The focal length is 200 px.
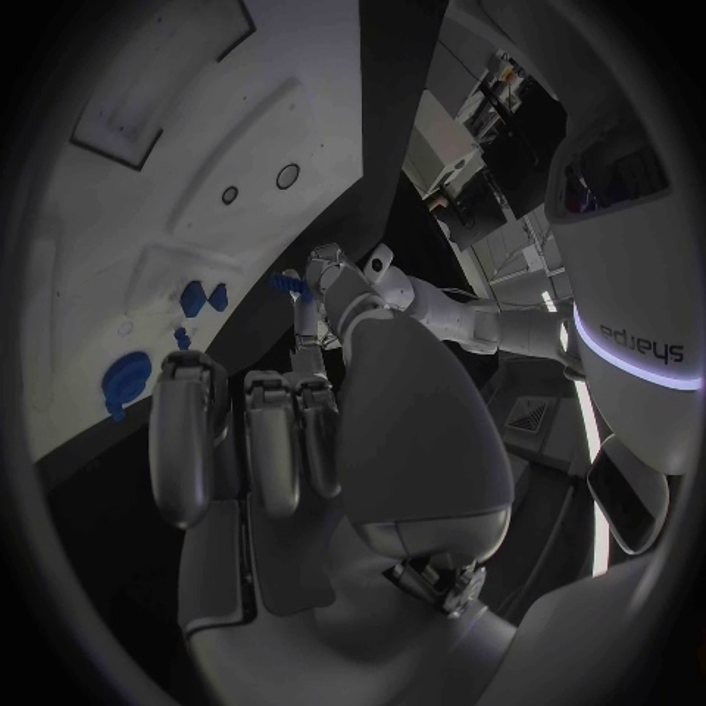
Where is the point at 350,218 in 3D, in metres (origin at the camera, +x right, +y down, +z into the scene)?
(0.004, -0.183, 0.308)

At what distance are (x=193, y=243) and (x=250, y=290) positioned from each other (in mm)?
142

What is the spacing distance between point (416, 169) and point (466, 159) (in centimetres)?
38.9

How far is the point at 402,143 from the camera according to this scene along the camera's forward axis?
0.203 meters

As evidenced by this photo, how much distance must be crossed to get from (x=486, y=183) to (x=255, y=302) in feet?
4.963

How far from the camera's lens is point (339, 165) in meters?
0.168

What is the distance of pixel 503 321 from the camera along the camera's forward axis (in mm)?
395

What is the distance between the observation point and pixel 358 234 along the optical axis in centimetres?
40.3

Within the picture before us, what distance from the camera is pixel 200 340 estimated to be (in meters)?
0.236

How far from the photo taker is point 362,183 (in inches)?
9.19

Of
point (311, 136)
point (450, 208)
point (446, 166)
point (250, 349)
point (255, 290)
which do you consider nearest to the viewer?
point (311, 136)

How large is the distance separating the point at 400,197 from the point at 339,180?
1240 mm

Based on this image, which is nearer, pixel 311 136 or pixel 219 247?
pixel 311 136

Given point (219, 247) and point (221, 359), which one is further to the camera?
point (221, 359)

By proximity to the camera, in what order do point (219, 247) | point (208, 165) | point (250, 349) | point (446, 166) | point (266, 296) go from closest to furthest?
1. point (208, 165)
2. point (219, 247)
3. point (266, 296)
4. point (250, 349)
5. point (446, 166)

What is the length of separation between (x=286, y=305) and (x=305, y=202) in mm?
278

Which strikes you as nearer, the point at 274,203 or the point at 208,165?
the point at 208,165

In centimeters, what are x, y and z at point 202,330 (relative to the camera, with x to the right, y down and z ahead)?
(-19.4, -2.4, 21.9)

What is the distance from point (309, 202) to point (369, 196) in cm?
14.2

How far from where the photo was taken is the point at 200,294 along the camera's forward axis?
0.141 m

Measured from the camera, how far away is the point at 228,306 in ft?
0.762

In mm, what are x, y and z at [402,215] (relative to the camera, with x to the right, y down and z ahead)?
(356, -725, 1161)

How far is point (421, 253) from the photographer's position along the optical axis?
118.2cm
